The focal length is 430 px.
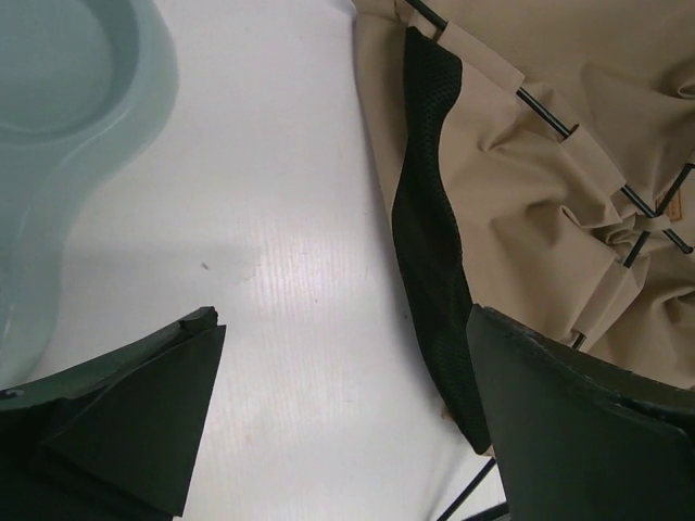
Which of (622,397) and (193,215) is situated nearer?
(622,397)

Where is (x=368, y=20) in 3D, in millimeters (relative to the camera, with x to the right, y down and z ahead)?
(14, -191, 326)

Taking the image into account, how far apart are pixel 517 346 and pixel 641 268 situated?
393mm

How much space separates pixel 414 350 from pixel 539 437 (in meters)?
0.288

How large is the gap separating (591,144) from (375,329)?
23.4cm

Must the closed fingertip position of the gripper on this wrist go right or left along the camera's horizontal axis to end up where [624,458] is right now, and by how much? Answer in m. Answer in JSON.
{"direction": "right", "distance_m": 0.044}

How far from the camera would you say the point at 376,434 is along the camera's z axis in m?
0.369

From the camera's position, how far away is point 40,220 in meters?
0.229

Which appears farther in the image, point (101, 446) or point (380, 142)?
point (380, 142)

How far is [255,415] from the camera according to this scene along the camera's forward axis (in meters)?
0.323

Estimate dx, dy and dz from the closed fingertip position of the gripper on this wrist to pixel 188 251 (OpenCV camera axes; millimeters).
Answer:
(-111, -28, 146)

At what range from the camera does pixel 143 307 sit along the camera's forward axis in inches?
11.26

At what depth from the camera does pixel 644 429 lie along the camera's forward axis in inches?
2.40

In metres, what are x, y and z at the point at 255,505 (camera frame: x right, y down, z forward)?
(-0.073, 0.184, 0.326)

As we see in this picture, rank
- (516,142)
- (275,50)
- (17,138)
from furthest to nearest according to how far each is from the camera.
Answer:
(516,142)
(275,50)
(17,138)

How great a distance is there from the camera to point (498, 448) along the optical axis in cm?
12.1

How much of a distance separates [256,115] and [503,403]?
268 mm

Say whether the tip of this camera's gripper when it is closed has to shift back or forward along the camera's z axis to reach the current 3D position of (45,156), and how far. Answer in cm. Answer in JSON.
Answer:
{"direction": "forward", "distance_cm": 6.5}

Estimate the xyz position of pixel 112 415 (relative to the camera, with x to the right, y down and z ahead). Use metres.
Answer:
(-0.045, 0.028, 0.081)

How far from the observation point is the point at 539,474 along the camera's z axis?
95 mm

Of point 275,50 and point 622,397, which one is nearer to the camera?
point 622,397

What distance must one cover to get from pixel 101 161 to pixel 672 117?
479 millimetres

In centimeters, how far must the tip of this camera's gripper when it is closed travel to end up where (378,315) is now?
21.7

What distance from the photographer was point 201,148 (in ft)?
0.971

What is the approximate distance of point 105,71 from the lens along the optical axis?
0.259 metres

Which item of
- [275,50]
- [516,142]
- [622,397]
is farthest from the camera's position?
[516,142]

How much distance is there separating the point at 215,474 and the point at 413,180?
0.873 ft
